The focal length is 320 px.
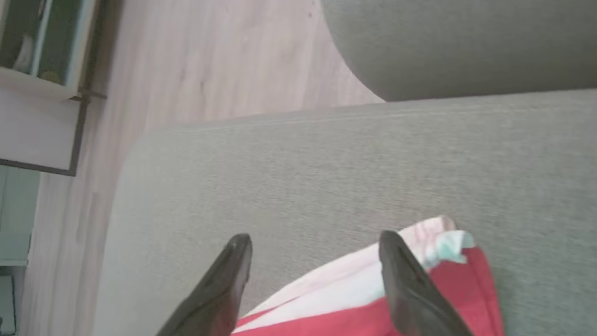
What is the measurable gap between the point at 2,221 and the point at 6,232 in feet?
0.314

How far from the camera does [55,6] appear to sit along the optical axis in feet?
5.691

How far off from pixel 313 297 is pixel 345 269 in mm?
28

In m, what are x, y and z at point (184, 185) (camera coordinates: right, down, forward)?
(-0.130, 0.020, 0.372)

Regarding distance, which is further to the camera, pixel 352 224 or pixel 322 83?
pixel 322 83

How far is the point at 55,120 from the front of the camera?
1912 mm

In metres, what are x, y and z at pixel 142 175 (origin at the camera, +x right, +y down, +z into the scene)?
(-0.228, 0.012, 0.480)

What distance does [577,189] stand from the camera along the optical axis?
139 millimetres

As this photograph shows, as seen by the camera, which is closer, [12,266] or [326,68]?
[326,68]

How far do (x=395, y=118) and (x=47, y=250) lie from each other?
281.8 cm

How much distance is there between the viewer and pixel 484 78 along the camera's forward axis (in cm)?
29.0

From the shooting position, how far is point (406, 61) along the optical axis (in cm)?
32.8

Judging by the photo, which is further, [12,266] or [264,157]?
[12,266]

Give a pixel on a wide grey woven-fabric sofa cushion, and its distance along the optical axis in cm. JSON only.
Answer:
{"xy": [414, 165], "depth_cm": 19.8}

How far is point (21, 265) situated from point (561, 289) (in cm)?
356.1

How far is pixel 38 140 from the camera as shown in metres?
1.865

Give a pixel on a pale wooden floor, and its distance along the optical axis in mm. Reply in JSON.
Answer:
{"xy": [206, 42], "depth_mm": 1184}

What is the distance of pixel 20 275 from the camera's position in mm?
2742

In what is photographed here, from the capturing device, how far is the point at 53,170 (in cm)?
193.3
